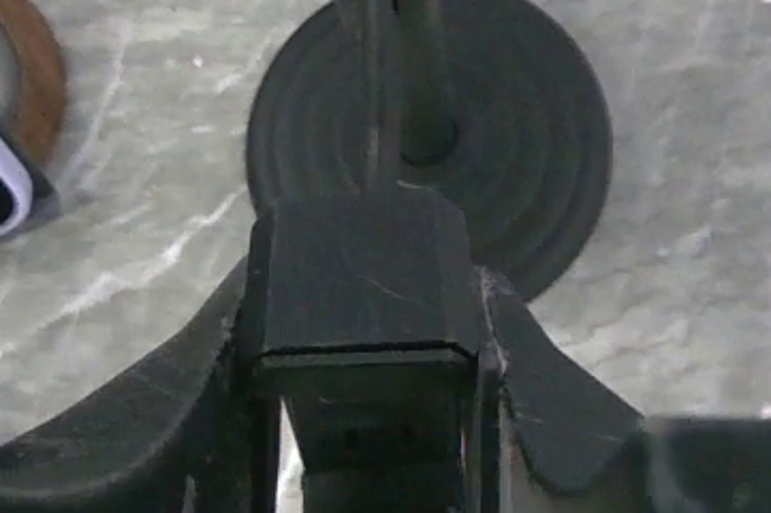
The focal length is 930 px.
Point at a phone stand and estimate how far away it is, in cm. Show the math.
Position in the image: (477, 56)
Endpoints: (299, 29), (610, 136)
Span in pixels = sqrt((610 - 299)^2 + (136 - 29)^2) = 329 px
Physical span ≈ 10.2 cm
Distance = focal length * physical span / span in pixels = 930 * 10.2 / 329 = 28.8 cm
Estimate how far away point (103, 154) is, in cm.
29.9
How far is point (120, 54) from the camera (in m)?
0.31
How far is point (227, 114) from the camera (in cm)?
30.0
